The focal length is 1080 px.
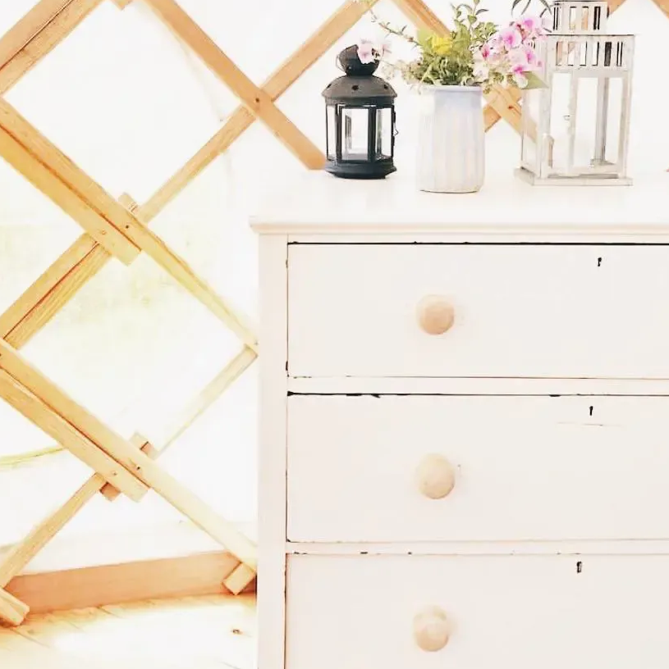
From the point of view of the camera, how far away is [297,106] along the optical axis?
1.84 meters

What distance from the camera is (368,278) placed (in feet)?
4.56

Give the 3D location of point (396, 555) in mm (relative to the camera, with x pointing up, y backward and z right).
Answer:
(-300, -1479, 84)

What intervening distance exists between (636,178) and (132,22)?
2.87ft

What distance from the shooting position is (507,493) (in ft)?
4.80

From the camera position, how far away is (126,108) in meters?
1.85

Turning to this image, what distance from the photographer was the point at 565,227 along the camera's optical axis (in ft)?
4.52

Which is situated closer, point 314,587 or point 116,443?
point 314,587

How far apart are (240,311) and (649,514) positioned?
0.78 meters

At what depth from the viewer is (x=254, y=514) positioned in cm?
203

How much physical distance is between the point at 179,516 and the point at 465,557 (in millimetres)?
703

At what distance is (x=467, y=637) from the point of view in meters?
1.51

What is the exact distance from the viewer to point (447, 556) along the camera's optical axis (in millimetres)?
1485

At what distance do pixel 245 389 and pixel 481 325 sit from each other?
26.7 inches

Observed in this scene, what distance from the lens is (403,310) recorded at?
1.40m

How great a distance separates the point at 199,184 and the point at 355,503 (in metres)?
0.73

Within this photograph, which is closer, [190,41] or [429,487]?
[429,487]

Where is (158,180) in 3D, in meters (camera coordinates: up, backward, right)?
(0.27, -1.89, -0.31)

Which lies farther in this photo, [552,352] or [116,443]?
[116,443]

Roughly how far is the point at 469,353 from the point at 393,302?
0.40 feet

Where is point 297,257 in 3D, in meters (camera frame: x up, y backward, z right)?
(0.10, -1.39, -0.05)
